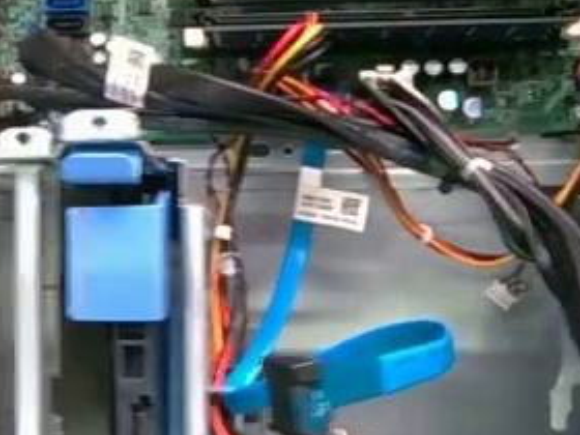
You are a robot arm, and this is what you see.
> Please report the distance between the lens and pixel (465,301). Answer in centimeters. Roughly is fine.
35 centimeters
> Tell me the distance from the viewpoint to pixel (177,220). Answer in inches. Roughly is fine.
8 inches
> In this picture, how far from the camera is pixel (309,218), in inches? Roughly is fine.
11 inches
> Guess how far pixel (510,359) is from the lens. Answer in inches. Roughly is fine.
14 inches
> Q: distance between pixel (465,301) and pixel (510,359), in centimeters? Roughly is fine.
3 centimeters
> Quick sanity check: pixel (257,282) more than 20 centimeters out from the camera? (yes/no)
yes
